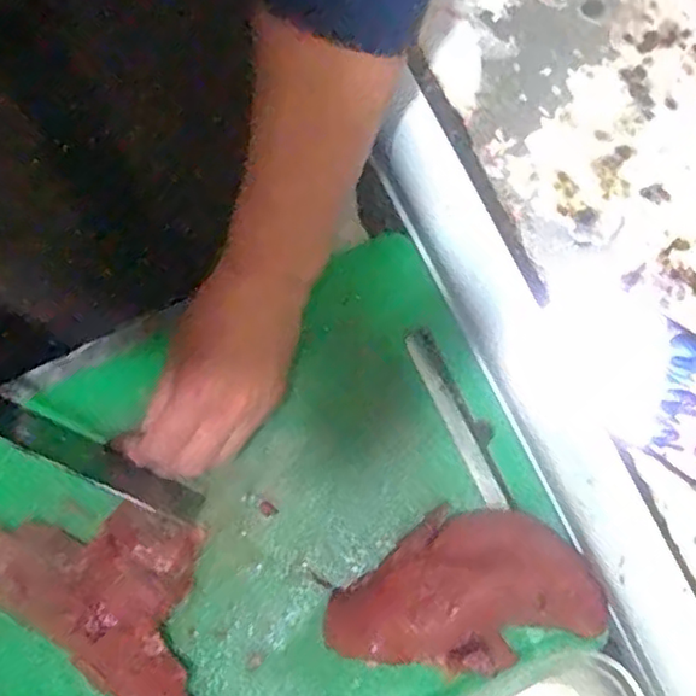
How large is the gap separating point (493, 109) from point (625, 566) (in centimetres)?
30.5

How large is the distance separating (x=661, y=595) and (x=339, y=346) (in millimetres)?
266

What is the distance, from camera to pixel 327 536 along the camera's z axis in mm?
513

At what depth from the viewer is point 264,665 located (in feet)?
1.616

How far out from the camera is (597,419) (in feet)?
1.466

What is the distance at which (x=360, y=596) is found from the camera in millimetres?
493

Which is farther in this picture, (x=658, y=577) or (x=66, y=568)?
(x=66, y=568)

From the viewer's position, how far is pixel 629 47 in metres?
0.516

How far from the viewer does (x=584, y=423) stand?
45.0 cm

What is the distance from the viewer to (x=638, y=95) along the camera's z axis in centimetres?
50.7

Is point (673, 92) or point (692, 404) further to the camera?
point (673, 92)

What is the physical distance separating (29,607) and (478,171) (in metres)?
0.402

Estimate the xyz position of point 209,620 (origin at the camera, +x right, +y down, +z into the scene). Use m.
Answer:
(-0.093, 0.183, 0.505)

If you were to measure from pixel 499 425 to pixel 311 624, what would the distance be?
187 mm

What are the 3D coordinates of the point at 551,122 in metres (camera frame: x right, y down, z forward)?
(0.136, -0.150, 0.504)

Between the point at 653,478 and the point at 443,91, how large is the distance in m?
0.287

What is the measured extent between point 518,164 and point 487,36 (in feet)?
0.319

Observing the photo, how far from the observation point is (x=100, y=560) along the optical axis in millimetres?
493

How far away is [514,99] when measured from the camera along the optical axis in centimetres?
51.0

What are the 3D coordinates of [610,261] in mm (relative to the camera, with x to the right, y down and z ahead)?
(167, -55, 476)

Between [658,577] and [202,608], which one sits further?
[202,608]
